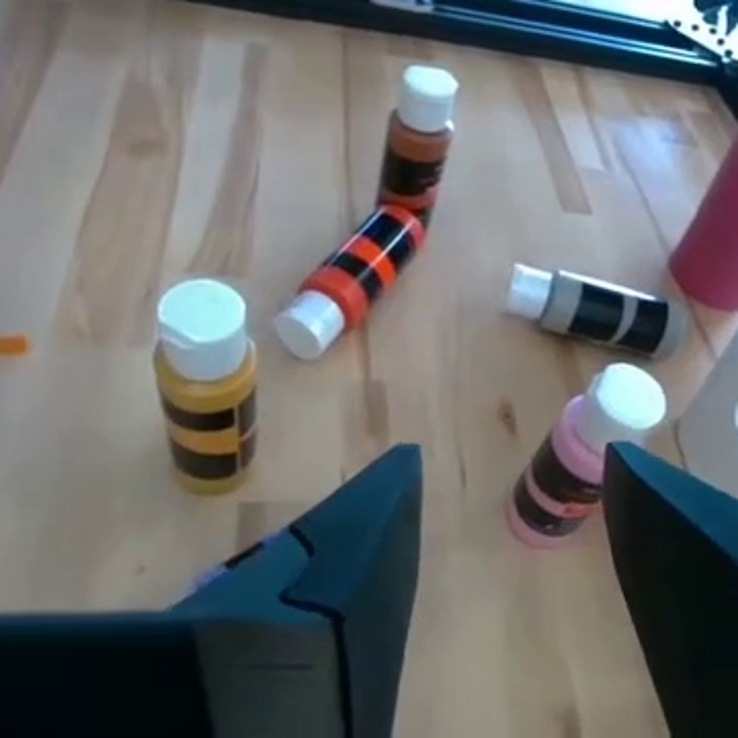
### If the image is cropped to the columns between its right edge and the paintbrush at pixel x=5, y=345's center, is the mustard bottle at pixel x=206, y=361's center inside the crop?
yes

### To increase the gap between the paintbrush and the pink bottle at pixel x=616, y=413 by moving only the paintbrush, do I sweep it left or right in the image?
left

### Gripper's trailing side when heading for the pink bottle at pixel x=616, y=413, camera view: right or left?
left

